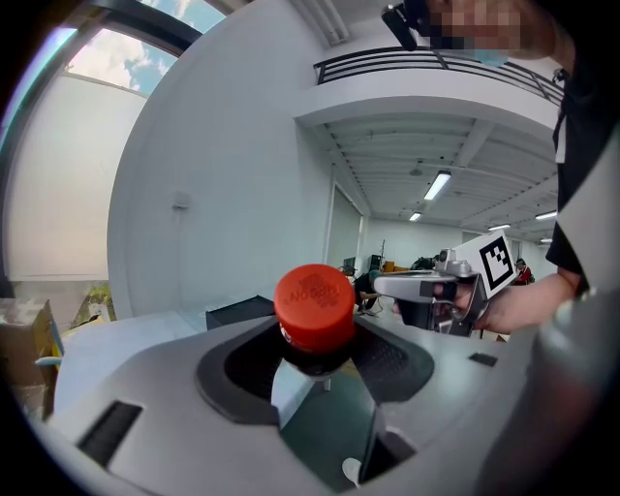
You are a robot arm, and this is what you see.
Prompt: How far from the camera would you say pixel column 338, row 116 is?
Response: 1.214 meters.

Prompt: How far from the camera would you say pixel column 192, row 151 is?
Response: 0.615 meters.

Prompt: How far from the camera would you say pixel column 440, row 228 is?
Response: 4.511 meters.

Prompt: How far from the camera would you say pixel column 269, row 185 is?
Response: 1.208 meters.

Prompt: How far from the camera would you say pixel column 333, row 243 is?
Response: 3.321 meters.

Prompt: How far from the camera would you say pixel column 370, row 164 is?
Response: 2.518 meters.

